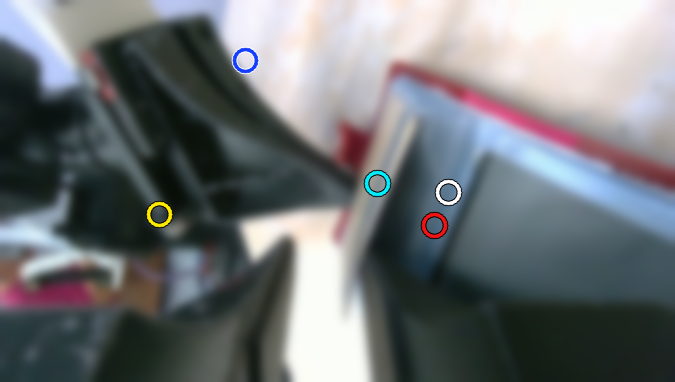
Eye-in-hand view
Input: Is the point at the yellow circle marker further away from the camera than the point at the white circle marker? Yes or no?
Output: yes
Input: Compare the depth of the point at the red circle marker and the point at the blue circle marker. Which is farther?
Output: the point at the blue circle marker
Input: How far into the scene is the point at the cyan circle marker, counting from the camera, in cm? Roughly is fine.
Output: 13 centimetres
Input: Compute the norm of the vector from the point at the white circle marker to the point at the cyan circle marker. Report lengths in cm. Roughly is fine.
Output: 3 centimetres
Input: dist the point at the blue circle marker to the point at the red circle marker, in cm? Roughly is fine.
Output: 36 centimetres
